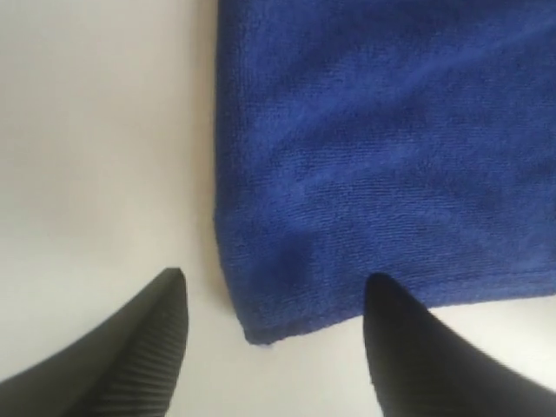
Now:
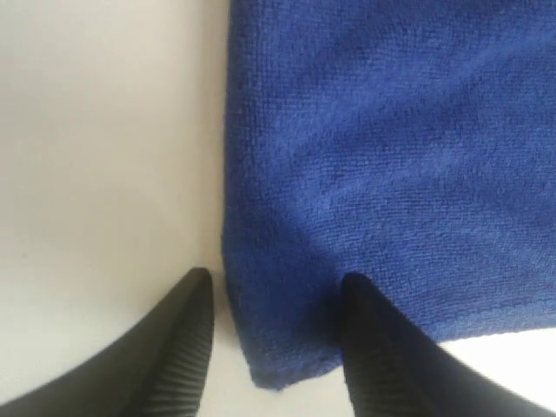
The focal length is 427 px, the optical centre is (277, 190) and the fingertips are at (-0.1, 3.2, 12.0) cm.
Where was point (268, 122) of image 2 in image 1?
[250, 122]
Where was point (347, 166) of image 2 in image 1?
[317, 158]
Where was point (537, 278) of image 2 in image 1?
[485, 254]
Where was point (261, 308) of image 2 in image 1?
[249, 276]
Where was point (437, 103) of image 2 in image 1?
[390, 107]
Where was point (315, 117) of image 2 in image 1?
[289, 118]
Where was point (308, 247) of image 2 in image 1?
[288, 226]
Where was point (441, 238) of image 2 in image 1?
[400, 219]
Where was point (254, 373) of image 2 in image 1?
[247, 332]
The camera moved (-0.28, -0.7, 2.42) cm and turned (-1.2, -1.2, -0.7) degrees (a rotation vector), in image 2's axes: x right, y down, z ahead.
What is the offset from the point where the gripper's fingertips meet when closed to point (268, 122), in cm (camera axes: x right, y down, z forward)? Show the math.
In image 1: (250, 122)
Lens distortion: small
Without the rotation = (250, 122) rotated by (1.2, 1.2, 0.7) degrees = (260, 113)
Disparity in y = 113 - 122 = -9 px, too small to triangulate
Estimated depth ~ 11.2 cm
Right of the camera = (x - centre x) * depth / focal length = (268 - 277) * 11.2 / 427 = -0.2 cm
Down from the camera = (y - centre y) * depth / focal length = (122 - 190) * 11.2 / 427 = -1.8 cm
Offset = (right, down, depth) - fingertips = (-0.2, -1.8, 11.2) - (-0.1, 3.2, 12.0) = (-0.1, -5.0, -0.8) cm
If I closed now, would that point be between the fingertips? no
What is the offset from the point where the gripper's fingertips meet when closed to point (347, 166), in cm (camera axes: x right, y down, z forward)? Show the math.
In image 1: (317, 158)
Lens distortion: small
Without the rotation = (317, 158) rotated by (1.2, 1.2, 0.7) degrees = (327, 149)
Disparity in x = 327 - 347 = -20 px
Pixels from centre = 327 - 277 = 50 px
Depth = (focal length * move right - pixels from centre * move ahead) / disparity = (427 * (-0.28) - 50 * 2.42) / (-20) = (-119.56 - 121) / (-20) = -240.56 / (-20) = 12.0 cm
Right of the camera = (x - centre x) * depth / focal length = (347 - 277) * 12.0 / 427 = 2.0 cm
Down from the camera = (y - centre y) * depth / focal length = (166 - 190) * 12.0 / 427 = -0.7 cm
Offset = (right, down, depth) - fingertips = (2.0, -0.7, 12.0) - (-0.1, 3.2, 12.0) = (2.1, -3.9, 0.0) cm
If I closed now, would that point be between the fingertips? no
